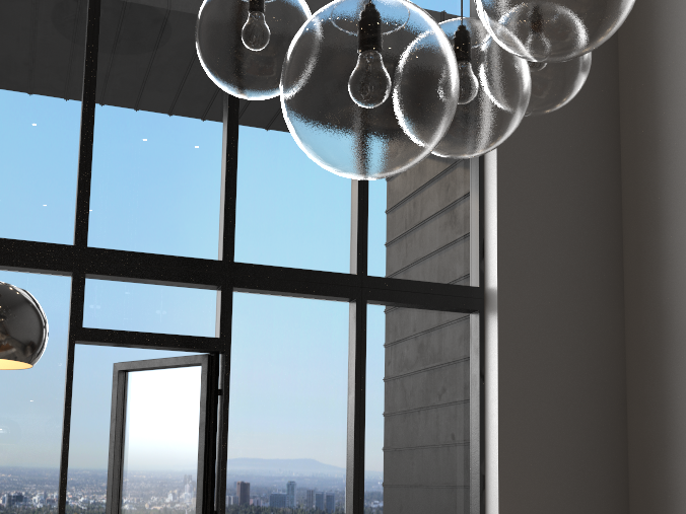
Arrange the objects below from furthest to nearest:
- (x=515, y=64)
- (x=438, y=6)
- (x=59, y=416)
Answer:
(x=438, y=6) → (x=59, y=416) → (x=515, y=64)

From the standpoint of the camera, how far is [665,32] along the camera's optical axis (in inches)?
238

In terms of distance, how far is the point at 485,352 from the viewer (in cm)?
575

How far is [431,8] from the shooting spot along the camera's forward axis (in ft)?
20.8

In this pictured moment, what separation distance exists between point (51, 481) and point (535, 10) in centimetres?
421

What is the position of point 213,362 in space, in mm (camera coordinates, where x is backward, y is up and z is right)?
(-5208, -625, -768)

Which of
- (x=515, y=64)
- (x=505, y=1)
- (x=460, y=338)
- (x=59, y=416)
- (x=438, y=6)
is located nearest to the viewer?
(x=505, y=1)

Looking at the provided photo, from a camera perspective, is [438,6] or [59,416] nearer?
[59,416]

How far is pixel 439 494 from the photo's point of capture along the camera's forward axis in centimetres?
553

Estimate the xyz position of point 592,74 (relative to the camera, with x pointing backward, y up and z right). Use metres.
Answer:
(-6.37, 1.22, 1.69)

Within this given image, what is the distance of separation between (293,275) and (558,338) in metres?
1.78

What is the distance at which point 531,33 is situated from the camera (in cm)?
133

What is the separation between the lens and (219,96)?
18.5 feet

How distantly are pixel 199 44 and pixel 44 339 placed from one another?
0.95m

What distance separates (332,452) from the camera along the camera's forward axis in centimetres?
534

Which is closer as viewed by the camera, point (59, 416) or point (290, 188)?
point (59, 416)

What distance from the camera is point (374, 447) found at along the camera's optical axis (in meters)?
5.45

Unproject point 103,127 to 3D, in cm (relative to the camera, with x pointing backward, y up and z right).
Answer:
(-532, 76, -142)

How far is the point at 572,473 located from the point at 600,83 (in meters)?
2.67

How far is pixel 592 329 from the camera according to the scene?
589 cm

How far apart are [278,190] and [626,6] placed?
4375 mm

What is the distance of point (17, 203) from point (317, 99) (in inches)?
169

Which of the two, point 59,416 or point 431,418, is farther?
point 431,418
